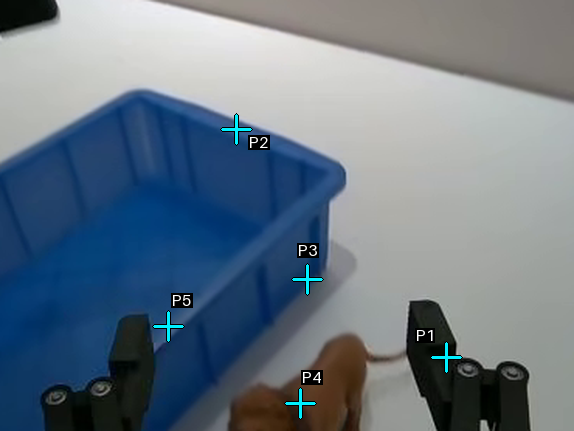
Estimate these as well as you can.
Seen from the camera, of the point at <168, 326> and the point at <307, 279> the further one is the point at <307, 279>.
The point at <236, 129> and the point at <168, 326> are 15.6 cm apart.
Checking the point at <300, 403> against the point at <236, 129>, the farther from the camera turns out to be the point at <236, 129>.
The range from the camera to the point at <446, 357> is 15.9 cm.
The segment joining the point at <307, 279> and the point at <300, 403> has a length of 12.8 cm.
